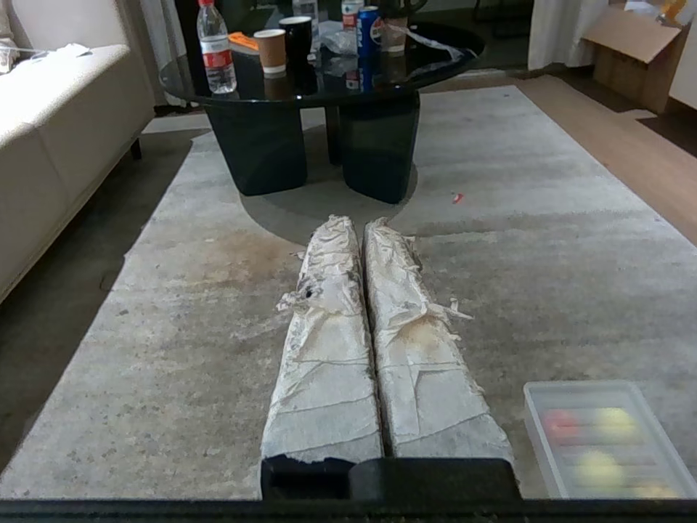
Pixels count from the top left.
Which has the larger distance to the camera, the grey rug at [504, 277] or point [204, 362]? the grey rug at [504, 277]
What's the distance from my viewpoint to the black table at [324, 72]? about 47.4 in
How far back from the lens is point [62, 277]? about 49.9 in
